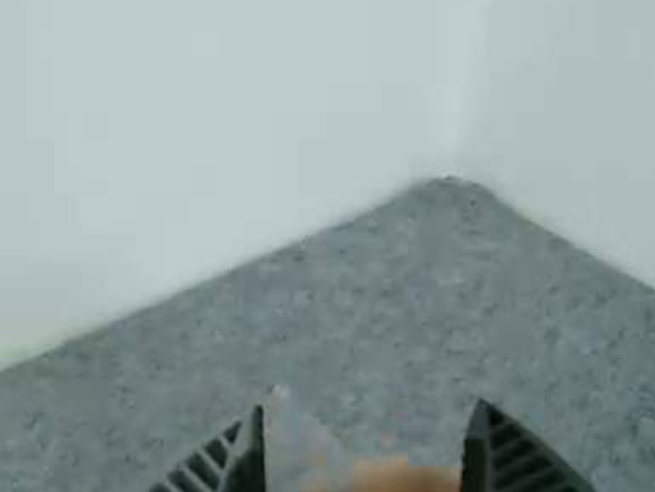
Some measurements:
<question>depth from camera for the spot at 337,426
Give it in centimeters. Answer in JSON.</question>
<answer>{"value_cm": 41.1}</answer>
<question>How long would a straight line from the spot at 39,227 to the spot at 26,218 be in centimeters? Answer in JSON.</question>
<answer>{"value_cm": 1.0}</answer>
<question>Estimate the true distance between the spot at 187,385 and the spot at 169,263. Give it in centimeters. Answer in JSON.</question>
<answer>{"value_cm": 8.7}</answer>
